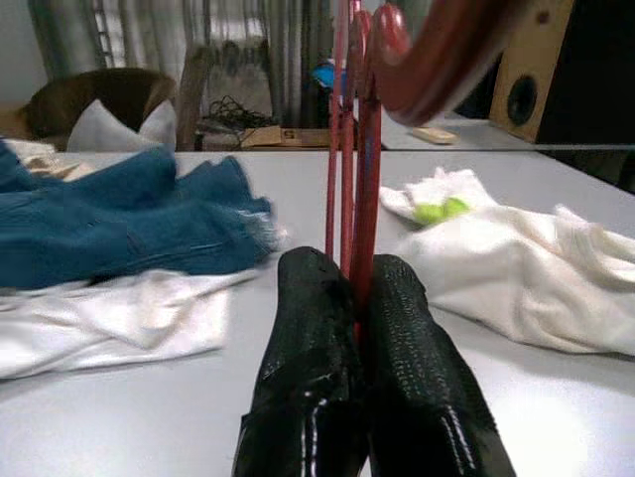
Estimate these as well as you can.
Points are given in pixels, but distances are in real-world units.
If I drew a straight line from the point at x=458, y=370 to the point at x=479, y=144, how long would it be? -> The real-world distance between the point at x=458, y=370 and the point at x=479, y=144 is approximately 90.1 centimetres.
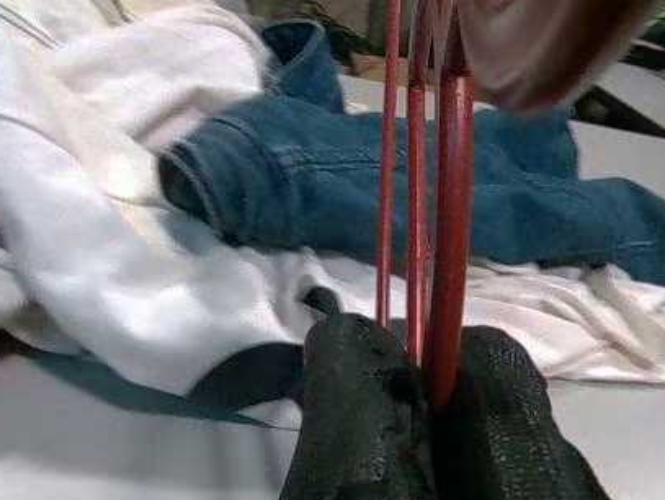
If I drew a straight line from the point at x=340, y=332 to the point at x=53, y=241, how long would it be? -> The real-world distance between the point at x=340, y=332 and the point at x=53, y=241 is approximately 18.1 centimetres.
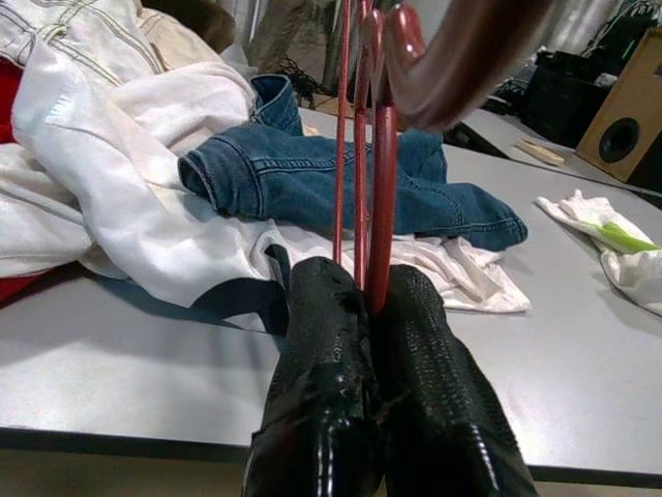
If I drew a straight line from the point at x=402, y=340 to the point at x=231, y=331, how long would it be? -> The real-world distance between the point at x=402, y=340 and the point at x=231, y=331 is approximately 22.2 centimetres.
